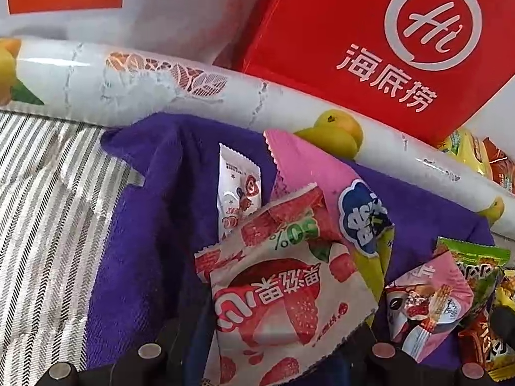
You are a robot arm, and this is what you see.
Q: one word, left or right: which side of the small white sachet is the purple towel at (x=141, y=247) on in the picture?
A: left
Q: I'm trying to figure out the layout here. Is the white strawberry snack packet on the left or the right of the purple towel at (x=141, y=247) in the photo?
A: right
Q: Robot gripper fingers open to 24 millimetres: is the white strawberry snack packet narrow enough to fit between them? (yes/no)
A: no
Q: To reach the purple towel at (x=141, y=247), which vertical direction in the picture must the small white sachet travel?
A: down
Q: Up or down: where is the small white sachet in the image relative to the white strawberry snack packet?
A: up
